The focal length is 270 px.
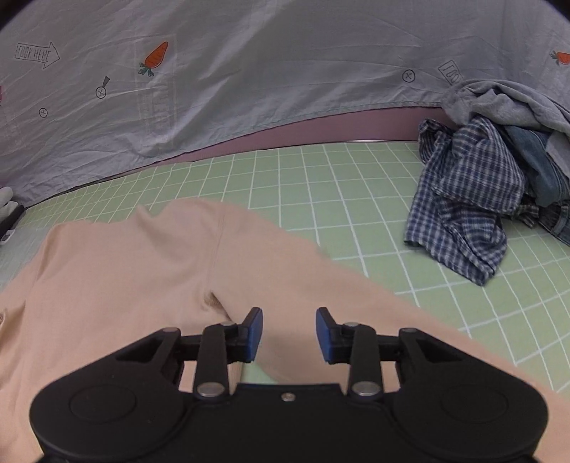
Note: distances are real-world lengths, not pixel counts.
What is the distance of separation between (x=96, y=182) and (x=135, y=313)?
0.415 metres

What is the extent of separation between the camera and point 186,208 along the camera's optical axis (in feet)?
1.087

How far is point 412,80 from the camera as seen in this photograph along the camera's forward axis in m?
0.381

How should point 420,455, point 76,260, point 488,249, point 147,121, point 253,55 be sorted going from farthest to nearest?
point 147,121, point 253,55, point 76,260, point 488,249, point 420,455

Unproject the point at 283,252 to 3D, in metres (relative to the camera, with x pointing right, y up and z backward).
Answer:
(-0.007, -0.006, -0.259)

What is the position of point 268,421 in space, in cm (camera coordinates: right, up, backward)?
(-0.5, -3.6, -4.6)

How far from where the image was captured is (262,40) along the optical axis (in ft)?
1.050

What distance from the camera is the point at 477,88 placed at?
0.824ft

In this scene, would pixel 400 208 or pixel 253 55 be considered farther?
pixel 253 55

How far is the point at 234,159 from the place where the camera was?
16.43 inches

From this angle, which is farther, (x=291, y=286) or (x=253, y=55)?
(x=253, y=55)

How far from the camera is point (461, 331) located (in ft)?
0.582

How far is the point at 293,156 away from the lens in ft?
1.338

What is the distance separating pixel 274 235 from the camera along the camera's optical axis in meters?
0.278

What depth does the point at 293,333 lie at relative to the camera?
0.196 meters

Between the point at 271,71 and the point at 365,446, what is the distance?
1.521 ft

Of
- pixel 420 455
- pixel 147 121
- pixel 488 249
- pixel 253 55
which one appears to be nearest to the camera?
pixel 420 455

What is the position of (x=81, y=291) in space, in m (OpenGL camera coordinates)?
(-0.250, -0.054, -0.240)

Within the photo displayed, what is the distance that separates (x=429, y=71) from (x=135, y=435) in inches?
22.27

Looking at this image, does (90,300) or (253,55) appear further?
(253,55)

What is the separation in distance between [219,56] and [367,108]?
0.878 ft

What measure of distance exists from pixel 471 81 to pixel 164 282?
1.617ft

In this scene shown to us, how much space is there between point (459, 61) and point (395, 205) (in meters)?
0.360
